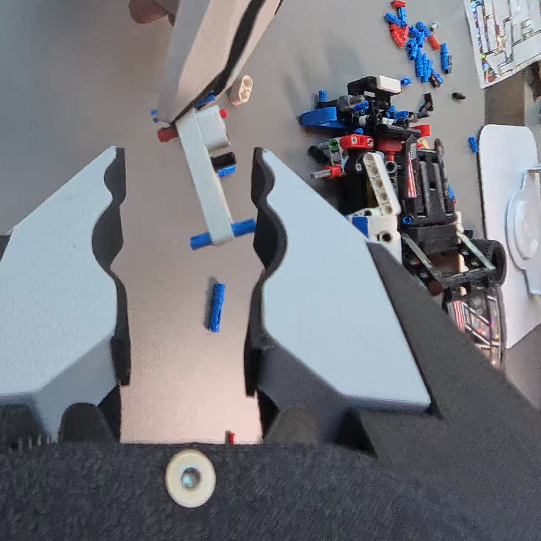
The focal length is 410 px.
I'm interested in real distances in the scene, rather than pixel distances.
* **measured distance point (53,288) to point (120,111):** 120 millimetres.
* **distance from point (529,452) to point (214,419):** 174 millimetres.
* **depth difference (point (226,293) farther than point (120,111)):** 55 millimetres.
